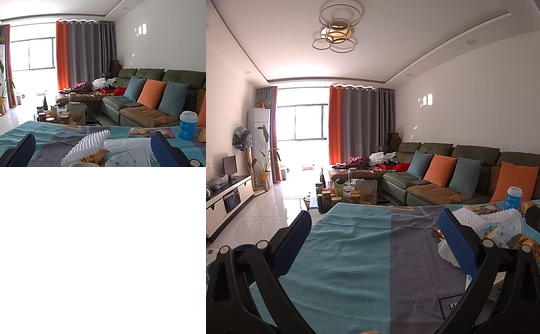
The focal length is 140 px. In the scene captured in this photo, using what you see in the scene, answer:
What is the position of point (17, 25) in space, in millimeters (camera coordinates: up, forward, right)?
(1723, 3245, -2369)

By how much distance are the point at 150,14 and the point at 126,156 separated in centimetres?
285.0

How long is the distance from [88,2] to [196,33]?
2.30m

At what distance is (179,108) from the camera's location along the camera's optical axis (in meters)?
1.35

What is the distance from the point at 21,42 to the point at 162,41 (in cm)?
375.4

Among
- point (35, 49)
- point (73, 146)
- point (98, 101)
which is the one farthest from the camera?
point (35, 49)

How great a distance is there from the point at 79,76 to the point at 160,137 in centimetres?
386.4

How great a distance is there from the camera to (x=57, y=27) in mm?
3546

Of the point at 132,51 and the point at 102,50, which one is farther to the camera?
the point at 102,50

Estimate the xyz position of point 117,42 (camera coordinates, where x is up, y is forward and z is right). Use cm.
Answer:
(119.6, 401.6, 43.5)

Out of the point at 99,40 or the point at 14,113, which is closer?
the point at 14,113

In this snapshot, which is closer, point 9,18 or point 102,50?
point 9,18

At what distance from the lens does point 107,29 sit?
13.124ft

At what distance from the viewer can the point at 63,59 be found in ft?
12.10

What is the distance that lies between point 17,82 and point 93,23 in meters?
2.84

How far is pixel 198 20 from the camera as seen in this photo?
1.43 metres

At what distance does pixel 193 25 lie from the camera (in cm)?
152.3

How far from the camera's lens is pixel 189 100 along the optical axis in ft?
4.44

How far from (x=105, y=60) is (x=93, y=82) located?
1.02 meters

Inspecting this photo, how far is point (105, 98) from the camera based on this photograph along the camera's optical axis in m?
2.41

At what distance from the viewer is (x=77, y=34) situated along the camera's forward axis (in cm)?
374.5

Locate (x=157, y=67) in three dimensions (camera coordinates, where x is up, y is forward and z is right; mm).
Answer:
(287, 2390, 972)

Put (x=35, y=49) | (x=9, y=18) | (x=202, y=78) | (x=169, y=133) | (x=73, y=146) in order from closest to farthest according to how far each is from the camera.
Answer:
(x=73, y=146) < (x=169, y=133) < (x=202, y=78) < (x=9, y=18) < (x=35, y=49)
